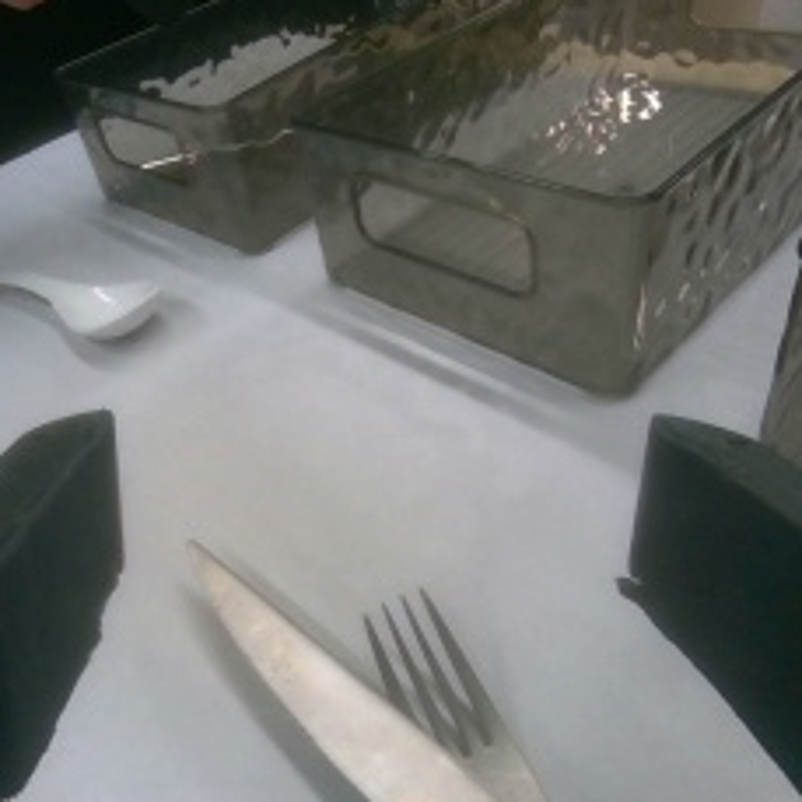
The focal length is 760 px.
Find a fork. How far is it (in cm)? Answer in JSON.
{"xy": [460, 719], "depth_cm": 18.9}
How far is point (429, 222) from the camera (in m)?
0.288
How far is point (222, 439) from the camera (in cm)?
28.4
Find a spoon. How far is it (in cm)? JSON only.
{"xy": [103, 309], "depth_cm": 35.0}
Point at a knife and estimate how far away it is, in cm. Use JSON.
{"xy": [418, 786], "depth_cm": 16.9}
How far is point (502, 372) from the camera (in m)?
0.281
